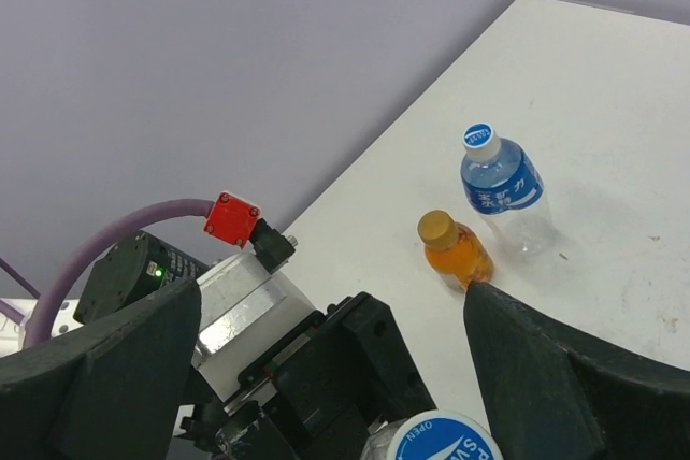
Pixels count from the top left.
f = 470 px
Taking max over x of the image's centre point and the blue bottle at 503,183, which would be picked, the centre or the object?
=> the object
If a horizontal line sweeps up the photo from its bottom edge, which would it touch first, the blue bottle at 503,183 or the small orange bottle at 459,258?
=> the small orange bottle
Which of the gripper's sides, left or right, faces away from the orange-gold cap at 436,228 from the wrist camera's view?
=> left
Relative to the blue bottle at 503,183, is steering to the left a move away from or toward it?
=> away from
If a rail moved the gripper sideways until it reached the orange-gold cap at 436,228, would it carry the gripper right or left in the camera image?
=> right
